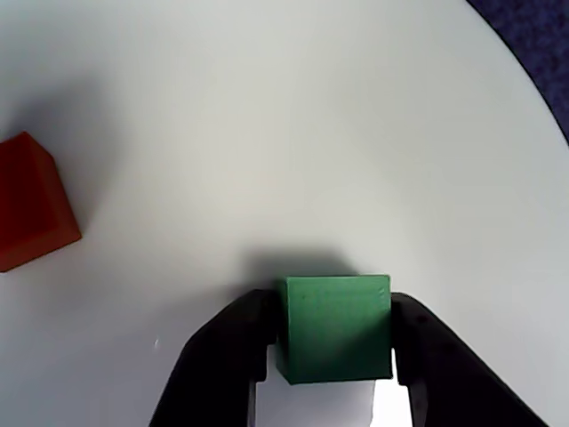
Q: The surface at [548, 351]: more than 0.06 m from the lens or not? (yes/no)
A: Yes
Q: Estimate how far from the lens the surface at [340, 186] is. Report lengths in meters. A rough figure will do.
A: 0.11 m
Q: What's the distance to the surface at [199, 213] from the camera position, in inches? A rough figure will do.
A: 4 in
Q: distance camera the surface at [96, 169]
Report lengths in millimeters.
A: 96 mm
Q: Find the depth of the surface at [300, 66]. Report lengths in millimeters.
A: 112 mm
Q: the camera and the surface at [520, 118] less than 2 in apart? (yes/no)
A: No
